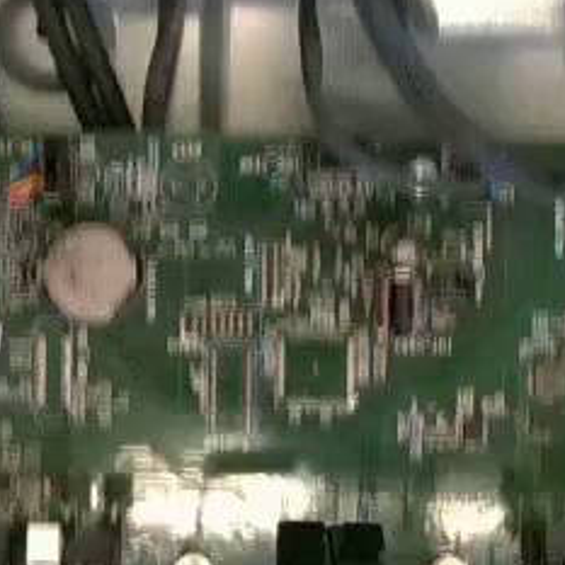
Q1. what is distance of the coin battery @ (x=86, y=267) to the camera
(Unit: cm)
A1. Somewhere near 20.4 centimetres.

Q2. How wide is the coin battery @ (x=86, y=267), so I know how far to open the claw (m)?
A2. roughly 0.020 metres

